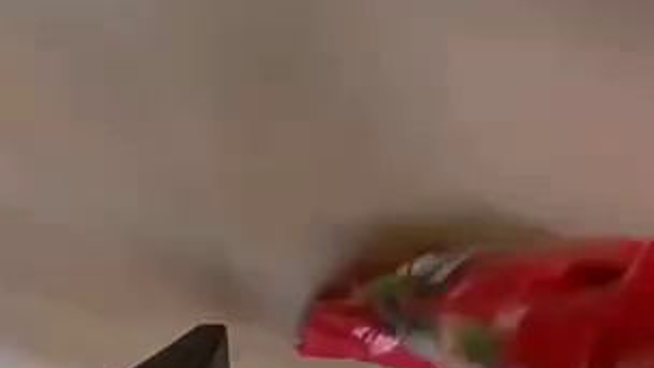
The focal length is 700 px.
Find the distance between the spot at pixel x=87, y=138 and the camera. 6.6 centimetres
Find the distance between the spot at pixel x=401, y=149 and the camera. 6.2 centimetres
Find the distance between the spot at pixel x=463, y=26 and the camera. 5.2 centimetres
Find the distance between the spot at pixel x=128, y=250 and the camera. 8.1 centimetres
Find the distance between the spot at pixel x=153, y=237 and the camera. 7.8 centimetres
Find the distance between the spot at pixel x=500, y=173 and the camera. 6.3 centimetres
